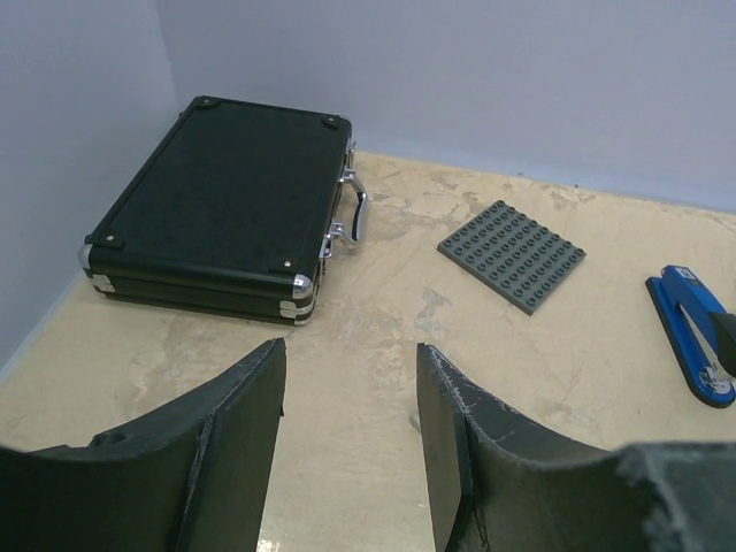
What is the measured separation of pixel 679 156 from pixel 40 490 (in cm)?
74.0

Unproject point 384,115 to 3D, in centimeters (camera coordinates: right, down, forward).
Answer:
(1.3, -22.8, 62.1)

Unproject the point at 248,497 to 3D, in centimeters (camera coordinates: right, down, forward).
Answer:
(-2.9, 5.0, 10.2)

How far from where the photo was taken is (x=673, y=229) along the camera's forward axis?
588 mm

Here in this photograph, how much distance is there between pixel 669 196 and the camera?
2.077 ft

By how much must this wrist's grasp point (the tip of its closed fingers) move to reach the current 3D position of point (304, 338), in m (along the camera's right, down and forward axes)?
(-0.058, 0.030, 0.269)

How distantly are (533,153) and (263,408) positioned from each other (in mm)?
611

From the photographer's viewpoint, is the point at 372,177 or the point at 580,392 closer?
the point at 580,392

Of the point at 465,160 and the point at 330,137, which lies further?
the point at 465,160

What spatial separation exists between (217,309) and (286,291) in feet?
0.263

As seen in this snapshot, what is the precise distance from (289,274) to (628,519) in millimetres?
365

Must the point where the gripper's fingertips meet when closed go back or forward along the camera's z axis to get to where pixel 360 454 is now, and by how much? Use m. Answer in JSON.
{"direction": "forward", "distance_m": 0.204}

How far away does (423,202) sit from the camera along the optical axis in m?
0.569

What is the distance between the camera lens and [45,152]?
41.3cm

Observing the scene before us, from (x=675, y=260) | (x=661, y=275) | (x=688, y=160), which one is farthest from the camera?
(x=688, y=160)

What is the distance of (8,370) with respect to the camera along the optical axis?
36.8 centimetres

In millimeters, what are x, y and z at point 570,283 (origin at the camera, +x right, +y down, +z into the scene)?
(220, 4, 502)

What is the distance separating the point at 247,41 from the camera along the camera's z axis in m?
0.576

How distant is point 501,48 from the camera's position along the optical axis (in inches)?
21.14

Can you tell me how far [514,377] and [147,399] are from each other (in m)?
0.319

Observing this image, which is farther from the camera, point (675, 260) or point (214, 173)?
point (675, 260)

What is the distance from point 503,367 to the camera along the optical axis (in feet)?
1.378

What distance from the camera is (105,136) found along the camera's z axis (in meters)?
0.495

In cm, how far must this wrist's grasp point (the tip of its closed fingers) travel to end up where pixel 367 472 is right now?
23.2

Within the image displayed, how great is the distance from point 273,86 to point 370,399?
455 millimetres

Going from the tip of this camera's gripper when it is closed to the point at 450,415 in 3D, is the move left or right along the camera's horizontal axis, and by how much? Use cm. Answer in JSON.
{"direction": "right", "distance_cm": 2.3}

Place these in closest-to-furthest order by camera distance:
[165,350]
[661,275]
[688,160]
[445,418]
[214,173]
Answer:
[445,418]
[165,350]
[214,173]
[661,275]
[688,160]
